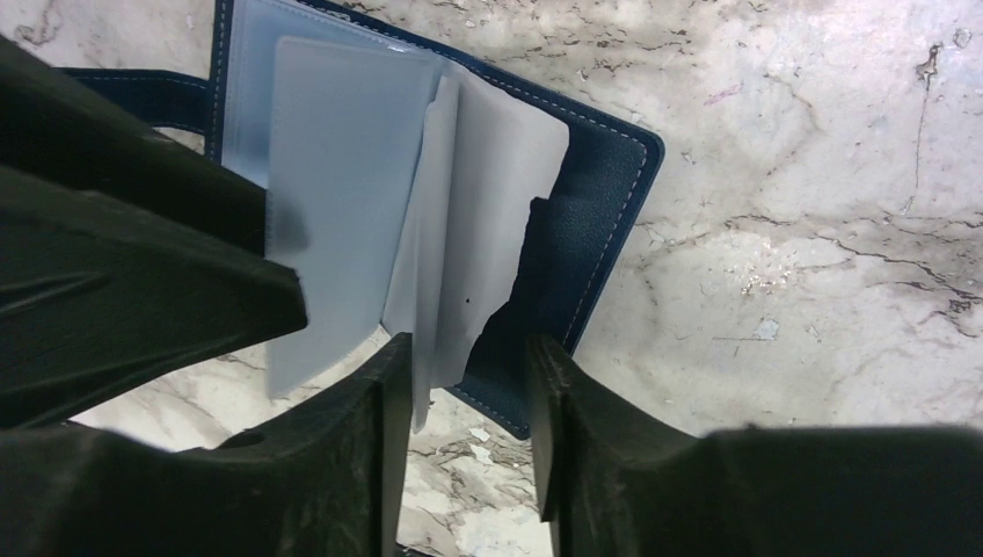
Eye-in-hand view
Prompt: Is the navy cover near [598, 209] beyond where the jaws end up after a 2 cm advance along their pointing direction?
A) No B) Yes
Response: B

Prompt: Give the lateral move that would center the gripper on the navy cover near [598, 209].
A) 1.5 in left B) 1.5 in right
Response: B

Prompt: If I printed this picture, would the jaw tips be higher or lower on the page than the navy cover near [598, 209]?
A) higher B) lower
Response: B

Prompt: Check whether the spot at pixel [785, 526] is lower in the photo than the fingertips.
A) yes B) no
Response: A

